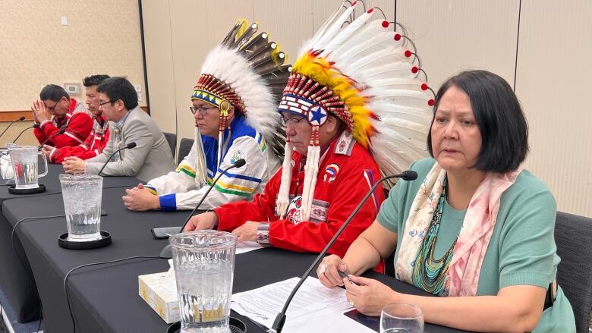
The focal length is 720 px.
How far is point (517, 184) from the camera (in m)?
1.816
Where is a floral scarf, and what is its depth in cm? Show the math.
Position in the image: (467, 234)
Opposite edges: (411, 282), (490, 173)
Span in pixels = sqrt((490 - 411)**2 + (282 - 173)**2) = 135 px
Actual span ~ 34.6 cm
Distance from the camera = focal length * actual span / span in pixels = 720 * 34.6 / 135 = 184.5 cm
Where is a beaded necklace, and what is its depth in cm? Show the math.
Position in the image: (426, 259)
Opposite edges: (428, 290), (445, 180)
Span in pixels = sqrt((445 - 428)**2 + (290 - 180)**2) = 111 px
Actual span ~ 29.8 cm
Distance from the camera = focal length * actual span / span in pixels = 720 * 29.8 / 111 = 193.3 cm
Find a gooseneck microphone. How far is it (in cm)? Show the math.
Position in the image: (175, 229)
Opposite edges: (159, 255), (240, 158)
Span in pixels = sqrt((240 - 159)**2 + (255 - 158)**2) = 126 px
Actual span ~ 40.2 cm
Distance from the camera = focal length * actual span / span in pixels = 720 * 40.2 / 126 = 229.7 cm
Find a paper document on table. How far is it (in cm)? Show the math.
Position in the image: (299, 306)
Opposite edges: (231, 304), (344, 298)
Span in pixels = sqrt((344 - 231)**2 + (304 - 298)**2) = 113 px
Actual span ~ 28.1 cm
Distance from the camera = focal length * actual span / span in pixels = 720 * 28.1 / 113 = 179.0 cm
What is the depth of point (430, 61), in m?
3.153
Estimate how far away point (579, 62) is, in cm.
258.1
